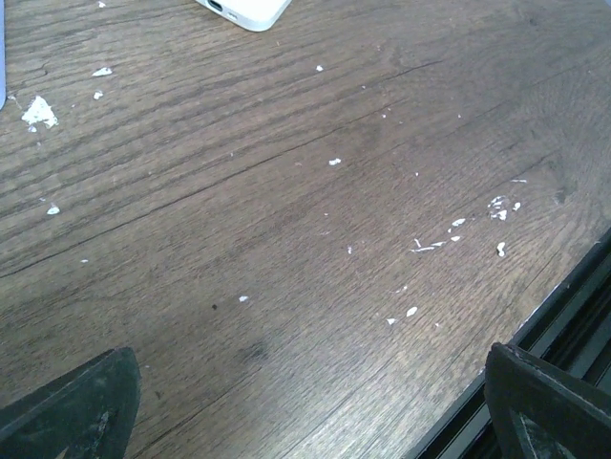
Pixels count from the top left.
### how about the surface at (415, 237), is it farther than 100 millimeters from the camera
Yes

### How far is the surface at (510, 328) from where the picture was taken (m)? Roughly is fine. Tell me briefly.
The surface at (510, 328) sits 0.24 meters from the camera.

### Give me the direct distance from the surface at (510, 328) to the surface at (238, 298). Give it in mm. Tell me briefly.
The distance from the surface at (510, 328) to the surface at (238, 298) is 174 millimeters.

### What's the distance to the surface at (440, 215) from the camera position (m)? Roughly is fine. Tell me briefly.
The z-distance from the camera to the surface at (440, 215) is 0.25 meters.

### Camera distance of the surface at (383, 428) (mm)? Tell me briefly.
The surface at (383, 428) is at a depth of 192 millimeters.

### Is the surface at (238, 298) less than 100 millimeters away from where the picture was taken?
No

